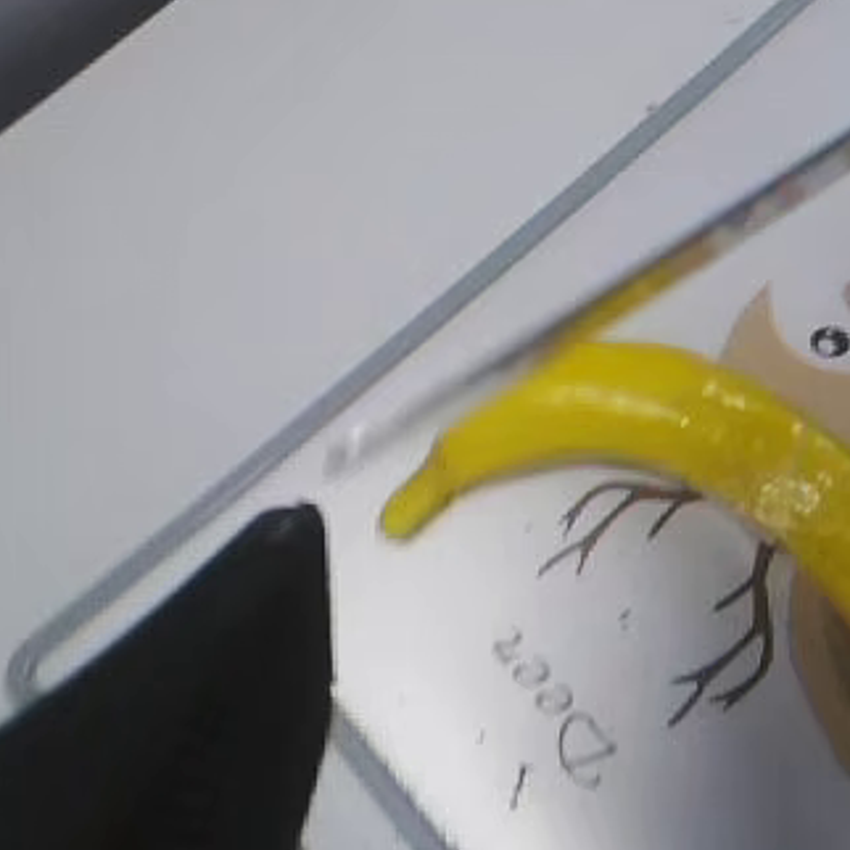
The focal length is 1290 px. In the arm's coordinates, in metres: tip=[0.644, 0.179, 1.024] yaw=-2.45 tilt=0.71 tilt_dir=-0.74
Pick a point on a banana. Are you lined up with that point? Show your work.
Banana: pixel (655, 407)
Going straight down, the gripper lands at: (690, 692)
Gap right in the image ≈ -0.006 m
Gap up in the image ≈ 0.069 m
Image right, in the arm's axes = (cos(yaw), sin(yaw)) = (cos(-2.45), sin(-2.45)) = (-0.770, -0.638)
Image up, in the arm's axes = (-sin(yaw), cos(yaw)) = (0.638, -0.770)
Move = gap right · image right + gap up · image up = -0.006 · (-0.770, -0.638) + 0.069 · (0.638, -0.770) = (0.049, -0.049) m
New position = tip + move = (0.644, 0.179) + (0.049, -0.049) = (0.693, 0.130) m
Length of the move = √(0.049² + (-0.049)²) = 0.069 m
Lined up (within 0.02 m)? 0.069 ≥ 0.02, so no
